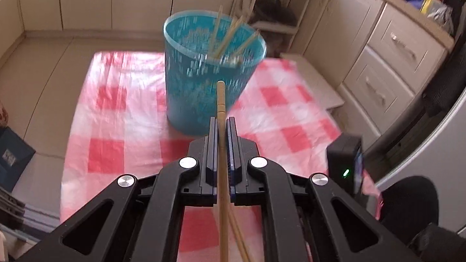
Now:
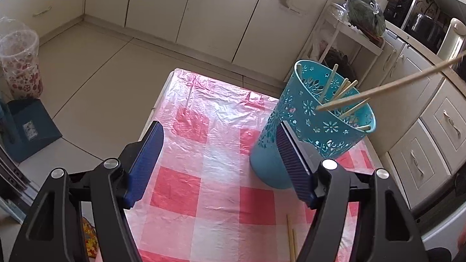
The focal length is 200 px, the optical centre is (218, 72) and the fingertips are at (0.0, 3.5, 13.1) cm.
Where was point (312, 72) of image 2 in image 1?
[196, 23]
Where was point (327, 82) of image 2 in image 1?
[214, 28]
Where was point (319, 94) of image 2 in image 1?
[208, 41]
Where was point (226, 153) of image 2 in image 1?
[144, 114]
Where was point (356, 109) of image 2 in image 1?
[245, 46]
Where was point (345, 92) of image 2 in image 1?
[233, 33]
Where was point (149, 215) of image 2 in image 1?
[88, 180]
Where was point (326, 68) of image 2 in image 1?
[214, 16]
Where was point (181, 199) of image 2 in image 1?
[111, 162]
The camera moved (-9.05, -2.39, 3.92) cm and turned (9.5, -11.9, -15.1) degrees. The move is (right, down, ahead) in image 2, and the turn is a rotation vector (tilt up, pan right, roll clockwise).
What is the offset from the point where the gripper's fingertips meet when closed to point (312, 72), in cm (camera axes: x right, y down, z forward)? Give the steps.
Same point in image 1: (196, 23)
Lens distortion: too large to triangulate
Depth ≈ 26.5 cm
Right of the camera ≈ 13.5 cm
Down from the camera ≈ 0.0 cm
From the fingertips = (right, down, depth) − fingertips = (13.5, 0.0, 26.5) − (0.0, 3.5, 13.1) = (13.5, -3.5, 13.4) cm
Between the fingers? no
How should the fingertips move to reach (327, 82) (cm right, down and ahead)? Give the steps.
Same point in image 1: (214, 28)
Lens distortion: too large to triangulate
Depth ≈ 26.2 cm
Right of the camera ≈ 16.1 cm
Down from the camera ≈ 1.5 cm
From the fingertips = (right, down, depth) − fingertips = (16.1, 1.5, 26.2) − (0.0, 3.5, 13.1) = (16.1, -2.0, 13.1) cm
Between the fingers? no
